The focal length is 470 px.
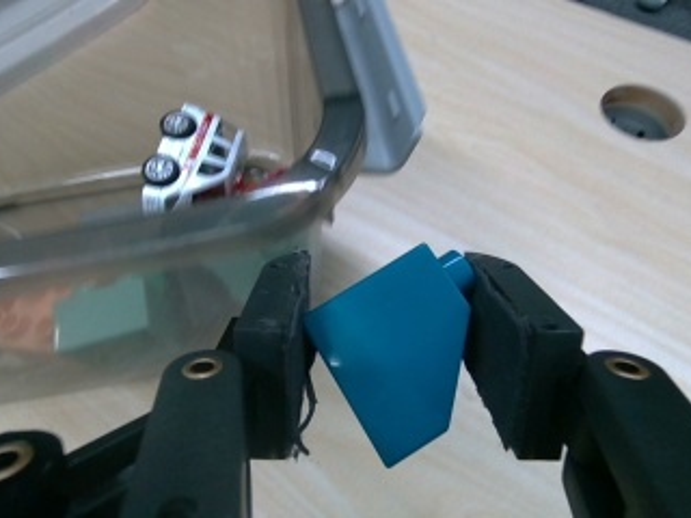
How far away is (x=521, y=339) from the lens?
0.07 m

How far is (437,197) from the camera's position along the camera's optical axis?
0.26 metres

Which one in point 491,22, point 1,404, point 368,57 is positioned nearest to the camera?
point 368,57

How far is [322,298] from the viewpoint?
0.762 ft

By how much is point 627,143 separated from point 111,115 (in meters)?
0.32

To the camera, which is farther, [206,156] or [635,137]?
[635,137]

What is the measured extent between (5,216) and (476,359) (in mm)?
278

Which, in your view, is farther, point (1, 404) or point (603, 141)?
point (603, 141)

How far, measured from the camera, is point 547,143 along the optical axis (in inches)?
10.95

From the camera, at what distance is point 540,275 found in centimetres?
23.5

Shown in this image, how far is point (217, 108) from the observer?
0.30 m

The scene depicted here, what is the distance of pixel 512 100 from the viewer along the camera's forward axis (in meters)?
0.30

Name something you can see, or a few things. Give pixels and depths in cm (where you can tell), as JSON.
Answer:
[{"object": "blue plastic block", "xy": [391, 357], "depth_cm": 9.0}, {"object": "white toy car", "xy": [191, 147], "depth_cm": 22.3}, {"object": "clear smoky bin", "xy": [106, 249]}, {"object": "pale green block", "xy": [100, 314]}]

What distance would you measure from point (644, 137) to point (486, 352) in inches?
10.73

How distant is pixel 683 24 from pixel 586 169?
1427mm

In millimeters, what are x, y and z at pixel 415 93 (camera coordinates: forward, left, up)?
(144, -22, 51)

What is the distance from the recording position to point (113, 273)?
0.326 ft

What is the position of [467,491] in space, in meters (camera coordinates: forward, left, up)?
(0.188, -0.049, -0.094)
